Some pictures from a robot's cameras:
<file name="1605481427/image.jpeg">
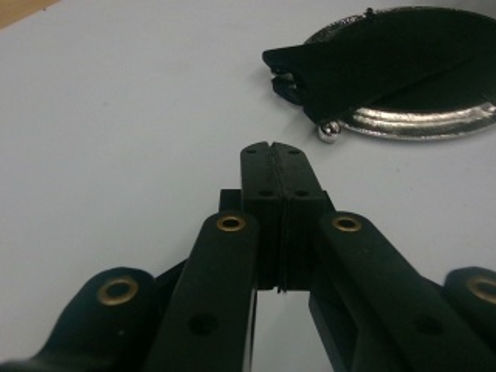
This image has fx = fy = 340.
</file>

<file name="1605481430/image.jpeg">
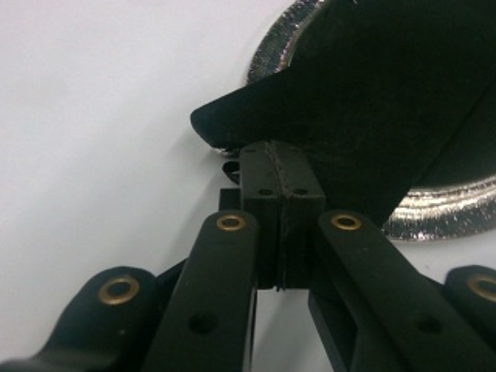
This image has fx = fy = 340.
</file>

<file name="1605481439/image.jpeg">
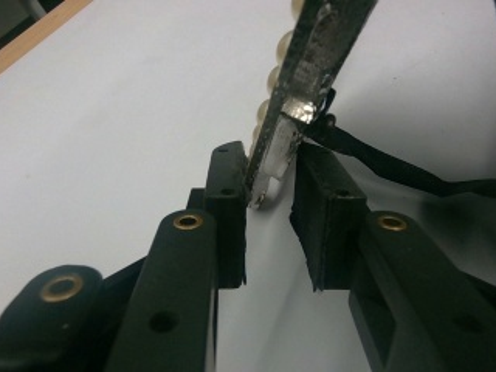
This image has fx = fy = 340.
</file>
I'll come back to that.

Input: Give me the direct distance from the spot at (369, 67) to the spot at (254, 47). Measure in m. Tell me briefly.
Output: Around 0.079m.
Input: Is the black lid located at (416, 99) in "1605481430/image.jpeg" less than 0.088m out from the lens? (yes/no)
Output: no
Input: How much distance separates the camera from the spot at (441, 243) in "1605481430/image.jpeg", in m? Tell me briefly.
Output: I'd say 0.099m.
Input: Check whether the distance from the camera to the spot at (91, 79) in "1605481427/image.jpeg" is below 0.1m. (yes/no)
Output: no
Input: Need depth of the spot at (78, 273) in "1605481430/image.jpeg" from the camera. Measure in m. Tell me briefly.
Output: Around 0.101m.
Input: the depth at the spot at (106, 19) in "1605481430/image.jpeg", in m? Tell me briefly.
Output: Maybe 0.151m.
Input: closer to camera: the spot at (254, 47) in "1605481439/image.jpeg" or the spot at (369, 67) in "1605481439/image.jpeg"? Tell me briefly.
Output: I'd say the spot at (369, 67) in "1605481439/image.jpeg".
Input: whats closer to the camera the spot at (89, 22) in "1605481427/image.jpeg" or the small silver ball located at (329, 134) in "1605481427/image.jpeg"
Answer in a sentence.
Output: The small silver ball located at (329, 134) in "1605481427/image.jpeg" is closer to the camera.
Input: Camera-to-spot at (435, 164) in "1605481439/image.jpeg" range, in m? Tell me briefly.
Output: Looks like 0.145m.
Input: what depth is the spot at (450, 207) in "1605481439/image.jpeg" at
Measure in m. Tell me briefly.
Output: It's 0.133m away.
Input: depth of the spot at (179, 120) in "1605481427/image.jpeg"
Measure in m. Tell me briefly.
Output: Close to 0.194m.
